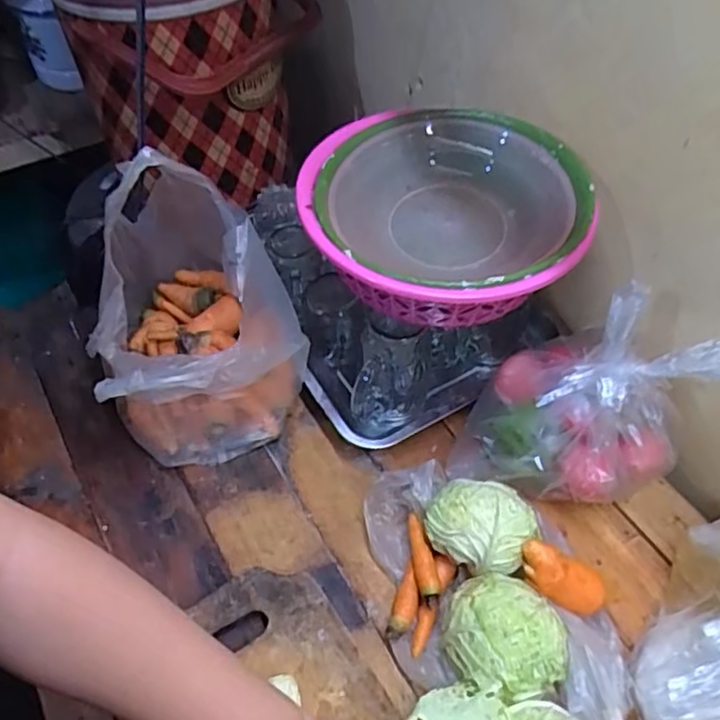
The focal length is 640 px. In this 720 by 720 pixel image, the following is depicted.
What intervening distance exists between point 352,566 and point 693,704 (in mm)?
283

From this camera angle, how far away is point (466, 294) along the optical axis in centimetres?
50.3

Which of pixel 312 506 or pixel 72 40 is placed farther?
pixel 72 40

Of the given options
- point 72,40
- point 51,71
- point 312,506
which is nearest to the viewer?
point 312,506

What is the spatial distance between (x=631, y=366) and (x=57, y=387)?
1.878 feet

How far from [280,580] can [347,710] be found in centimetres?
11.5

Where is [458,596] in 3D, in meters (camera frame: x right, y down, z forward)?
(0.078, 0.188, 0.510)

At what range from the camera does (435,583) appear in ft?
1.762

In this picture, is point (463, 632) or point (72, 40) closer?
point (463, 632)

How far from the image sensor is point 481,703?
45.4cm

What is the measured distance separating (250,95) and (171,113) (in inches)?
4.09

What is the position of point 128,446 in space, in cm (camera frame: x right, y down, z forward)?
(-22.9, 8.6, 63.8)

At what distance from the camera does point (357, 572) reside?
1.907ft

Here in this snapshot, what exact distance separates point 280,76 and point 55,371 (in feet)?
1.630

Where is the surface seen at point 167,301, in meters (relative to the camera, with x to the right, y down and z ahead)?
(-0.209, -0.063, 0.699)

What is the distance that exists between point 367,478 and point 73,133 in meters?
0.836

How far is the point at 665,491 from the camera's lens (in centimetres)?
62.7

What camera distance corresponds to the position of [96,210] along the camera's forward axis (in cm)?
96.0

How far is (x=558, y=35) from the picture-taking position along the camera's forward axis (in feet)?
1.984

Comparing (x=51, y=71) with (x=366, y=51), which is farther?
(x=51, y=71)

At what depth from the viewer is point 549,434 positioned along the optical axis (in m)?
0.560

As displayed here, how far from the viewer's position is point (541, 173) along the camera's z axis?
0.615 metres

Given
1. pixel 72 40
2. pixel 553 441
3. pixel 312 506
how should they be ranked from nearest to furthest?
pixel 553 441
pixel 312 506
pixel 72 40
